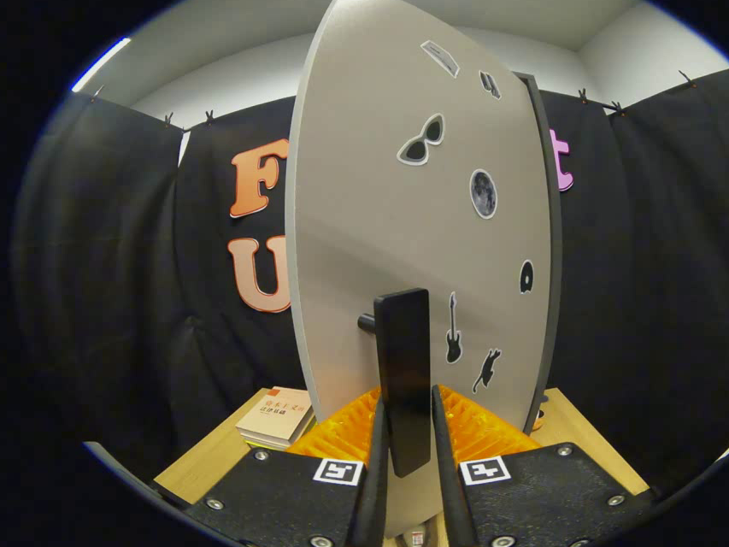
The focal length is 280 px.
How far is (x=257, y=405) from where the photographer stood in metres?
0.708

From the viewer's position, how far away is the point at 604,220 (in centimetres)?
75.2

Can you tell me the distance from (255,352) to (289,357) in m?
0.145

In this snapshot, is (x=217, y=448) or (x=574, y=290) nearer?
(x=217, y=448)

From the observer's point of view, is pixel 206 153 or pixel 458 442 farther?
pixel 206 153

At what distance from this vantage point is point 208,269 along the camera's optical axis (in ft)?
3.143

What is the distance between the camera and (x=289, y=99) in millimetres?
821

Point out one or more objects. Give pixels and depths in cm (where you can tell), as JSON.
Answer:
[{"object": "wooden tabletop", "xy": [584, 441], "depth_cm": 39.7}, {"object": "dark upright bar handle", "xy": [403, 372]}]

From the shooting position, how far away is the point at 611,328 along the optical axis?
0.751 metres

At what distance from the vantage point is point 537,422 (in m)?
0.550

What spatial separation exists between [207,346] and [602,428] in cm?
182.8

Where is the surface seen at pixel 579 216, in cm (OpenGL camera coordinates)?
(76.7, 24.3, -78.0)

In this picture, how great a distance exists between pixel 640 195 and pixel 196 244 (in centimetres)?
178.4

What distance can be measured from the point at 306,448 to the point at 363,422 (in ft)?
0.101

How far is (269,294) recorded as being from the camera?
3.021ft

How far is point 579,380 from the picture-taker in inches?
31.02

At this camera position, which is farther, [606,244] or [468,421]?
[606,244]

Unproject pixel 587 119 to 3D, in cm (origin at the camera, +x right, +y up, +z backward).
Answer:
(89.8, 76.8, -71.7)
